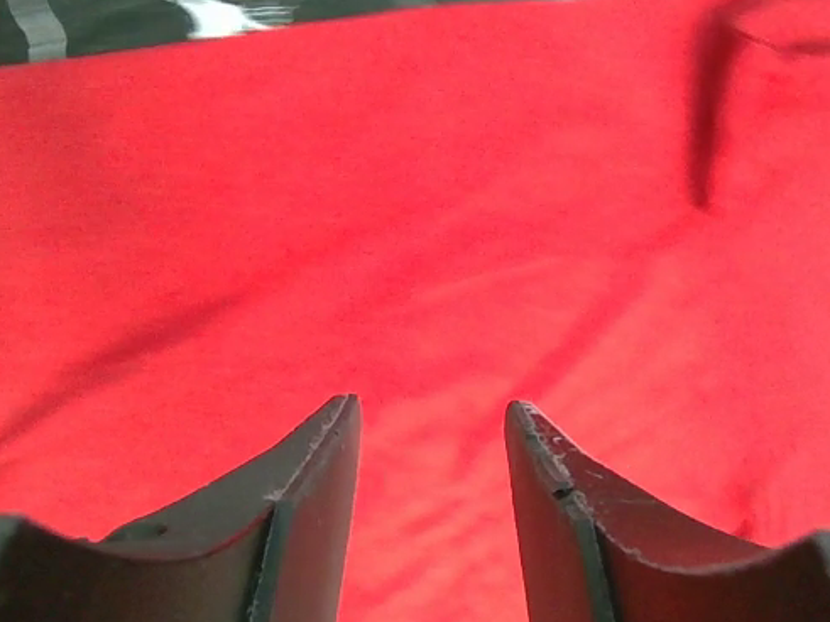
Compared with the jaws, the red cloth seen at (638, 210) is off to the right.
